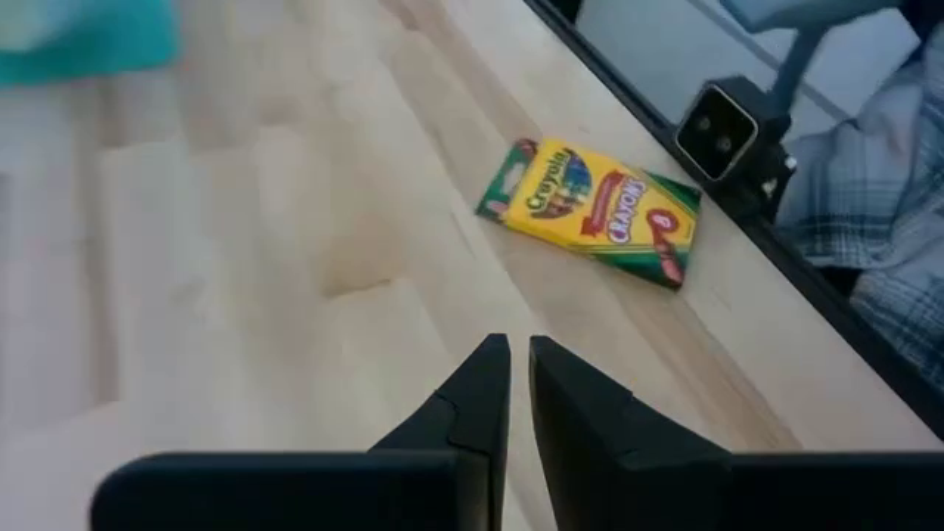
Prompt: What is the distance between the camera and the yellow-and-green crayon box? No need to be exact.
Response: 0.26 m

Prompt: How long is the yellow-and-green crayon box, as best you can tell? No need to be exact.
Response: 0.11 m

